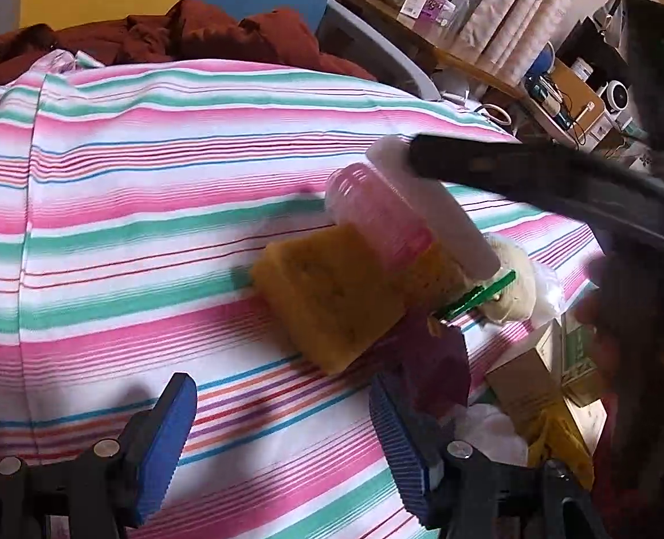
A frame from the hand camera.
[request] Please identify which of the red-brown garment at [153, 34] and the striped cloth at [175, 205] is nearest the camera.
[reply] striped cloth
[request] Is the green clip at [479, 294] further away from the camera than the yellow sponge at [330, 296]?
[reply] yes
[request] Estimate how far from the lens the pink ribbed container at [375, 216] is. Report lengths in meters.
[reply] 0.194
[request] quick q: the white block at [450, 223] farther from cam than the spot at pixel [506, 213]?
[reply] no
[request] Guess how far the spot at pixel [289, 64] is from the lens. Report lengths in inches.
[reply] 14.4
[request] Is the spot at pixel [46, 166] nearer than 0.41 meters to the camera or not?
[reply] yes
